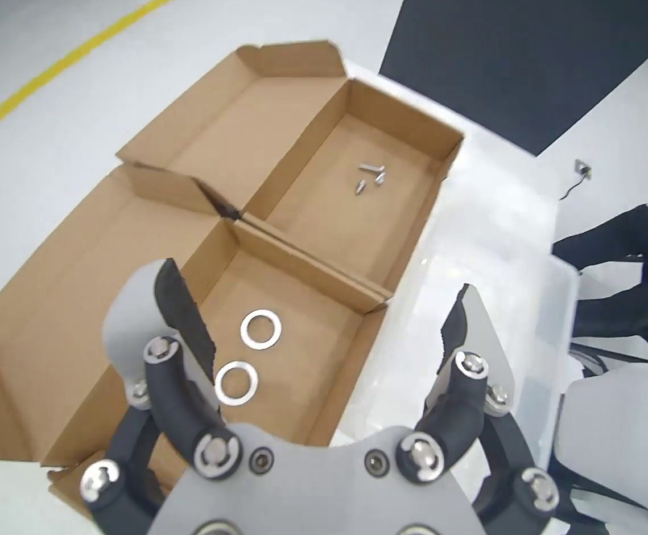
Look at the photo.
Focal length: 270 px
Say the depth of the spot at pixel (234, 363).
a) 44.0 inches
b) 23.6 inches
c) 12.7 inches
c) 12.7 inches
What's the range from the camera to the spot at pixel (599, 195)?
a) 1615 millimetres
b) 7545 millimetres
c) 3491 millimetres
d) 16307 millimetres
a) 1615 millimetres
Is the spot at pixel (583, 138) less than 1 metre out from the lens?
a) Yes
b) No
b) No
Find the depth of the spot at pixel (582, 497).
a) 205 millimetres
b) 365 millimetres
b) 365 millimetres
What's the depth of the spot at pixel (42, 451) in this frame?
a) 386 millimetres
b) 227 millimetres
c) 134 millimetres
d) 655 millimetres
b) 227 millimetres
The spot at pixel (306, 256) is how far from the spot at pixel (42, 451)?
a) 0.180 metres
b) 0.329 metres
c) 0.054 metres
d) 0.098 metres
b) 0.329 metres
